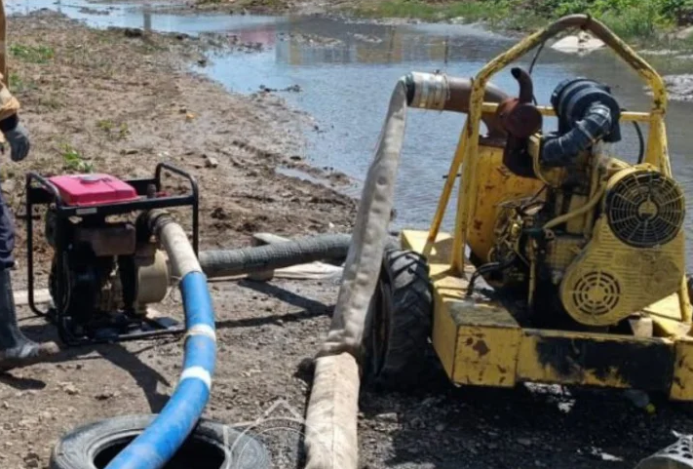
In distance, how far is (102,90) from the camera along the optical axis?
16.5 metres

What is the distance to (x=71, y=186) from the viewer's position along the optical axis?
577 centimetres

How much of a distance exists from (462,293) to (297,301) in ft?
5.91

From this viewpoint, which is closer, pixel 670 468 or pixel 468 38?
pixel 670 468

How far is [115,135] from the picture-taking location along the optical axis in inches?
494

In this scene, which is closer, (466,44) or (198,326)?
(198,326)

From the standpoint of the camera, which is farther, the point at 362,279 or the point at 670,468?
the point at 362,279

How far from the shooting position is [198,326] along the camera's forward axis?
5038 mm

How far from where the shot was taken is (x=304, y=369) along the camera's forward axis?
568 cm

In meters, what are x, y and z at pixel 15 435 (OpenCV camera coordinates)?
(-1.37, 0.83, 4.83)

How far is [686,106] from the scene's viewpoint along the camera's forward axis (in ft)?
52.0

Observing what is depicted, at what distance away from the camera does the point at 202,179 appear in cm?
1031

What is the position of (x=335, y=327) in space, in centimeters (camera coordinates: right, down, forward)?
(-5, 44, 558)

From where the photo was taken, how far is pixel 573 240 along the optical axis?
16.7 feet

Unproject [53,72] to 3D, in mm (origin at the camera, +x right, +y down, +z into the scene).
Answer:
(-4618, -2545, 18246)

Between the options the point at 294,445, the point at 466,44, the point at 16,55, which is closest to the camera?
the point at 294,445

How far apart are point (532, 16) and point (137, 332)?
2673cm

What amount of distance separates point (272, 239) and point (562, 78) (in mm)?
12253

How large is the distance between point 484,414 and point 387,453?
0.68 metres

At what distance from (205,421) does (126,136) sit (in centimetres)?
828

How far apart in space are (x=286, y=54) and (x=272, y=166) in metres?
13.5

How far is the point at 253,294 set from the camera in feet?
23.4

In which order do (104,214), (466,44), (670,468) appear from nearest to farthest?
(670,468), (104,214), (466,44)
